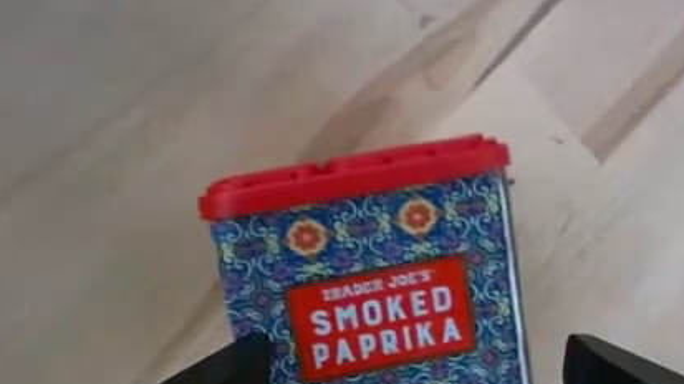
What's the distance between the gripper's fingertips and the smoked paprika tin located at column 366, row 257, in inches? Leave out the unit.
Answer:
1
